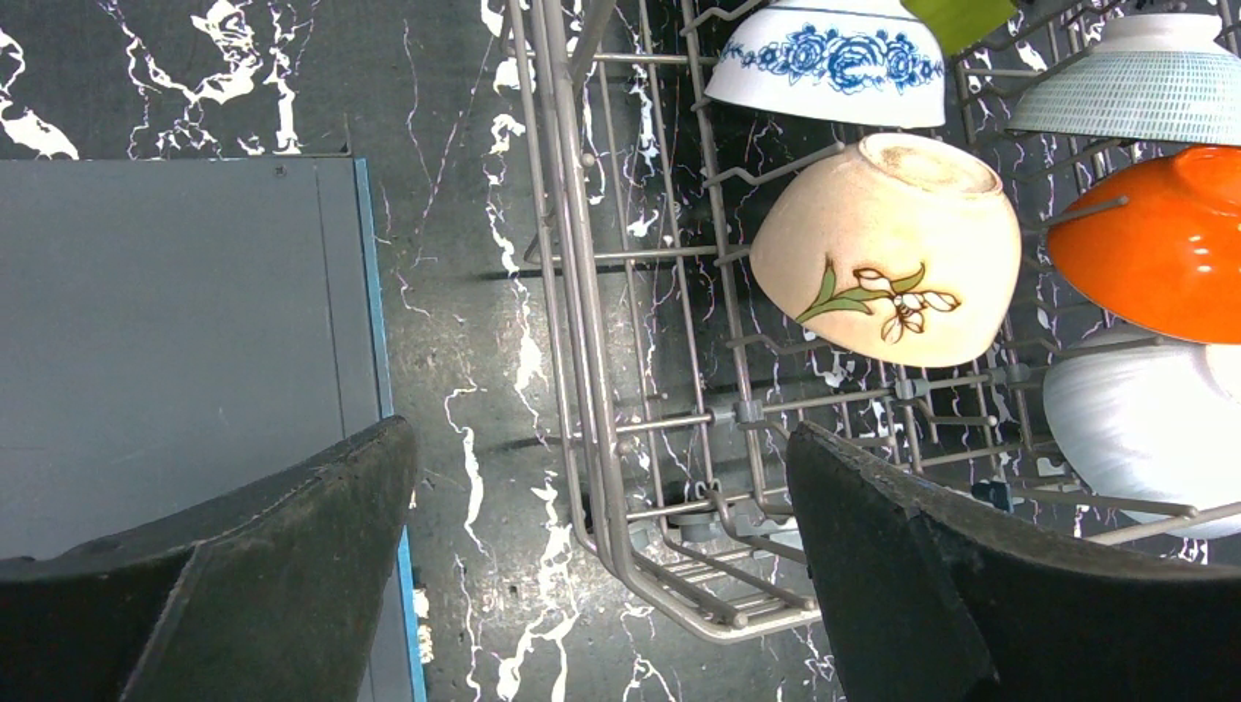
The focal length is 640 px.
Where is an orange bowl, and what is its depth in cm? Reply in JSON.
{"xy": [1148, 255], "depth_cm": 30.2}
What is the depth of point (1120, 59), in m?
0.311
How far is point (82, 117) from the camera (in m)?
0.283
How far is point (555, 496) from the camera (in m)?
0.334
